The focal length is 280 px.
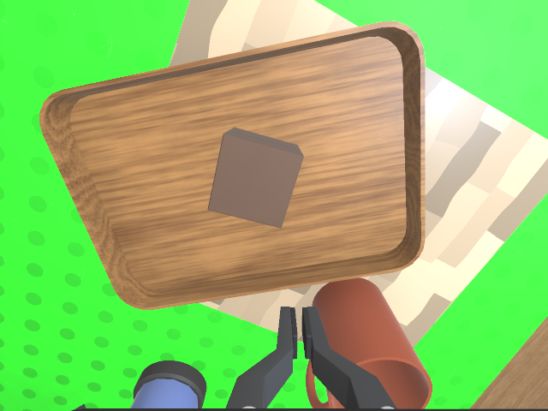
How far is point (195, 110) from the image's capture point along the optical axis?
0.249 meters

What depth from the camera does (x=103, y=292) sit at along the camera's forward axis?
12.64 inches

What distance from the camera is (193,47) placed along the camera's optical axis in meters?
0.234

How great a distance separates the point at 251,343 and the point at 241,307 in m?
0.057

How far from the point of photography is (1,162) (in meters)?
0.269

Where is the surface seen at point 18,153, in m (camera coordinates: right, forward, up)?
(-0.245, 0.266, 0.050)

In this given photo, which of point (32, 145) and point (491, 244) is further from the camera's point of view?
point (491, 244)

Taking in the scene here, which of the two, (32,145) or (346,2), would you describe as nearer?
(346,2)

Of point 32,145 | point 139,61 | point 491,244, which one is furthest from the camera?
point 491,244

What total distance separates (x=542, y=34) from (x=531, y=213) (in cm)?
16.7

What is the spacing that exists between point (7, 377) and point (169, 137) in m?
0.403

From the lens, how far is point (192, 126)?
25.4cm

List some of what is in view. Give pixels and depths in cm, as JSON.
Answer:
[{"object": "cube", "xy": [254, 177], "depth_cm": 20.8}, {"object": "mug", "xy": [367, 340], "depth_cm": 23.0}, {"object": "tray", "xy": [286, 92], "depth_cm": 24.4}]

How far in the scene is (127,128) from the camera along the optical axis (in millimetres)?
254

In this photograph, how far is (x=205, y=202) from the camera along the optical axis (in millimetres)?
279

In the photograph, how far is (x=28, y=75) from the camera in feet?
0.796

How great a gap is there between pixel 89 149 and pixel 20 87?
7.5 centimetres

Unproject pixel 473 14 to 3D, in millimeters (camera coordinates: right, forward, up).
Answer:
(164, 227, 157)
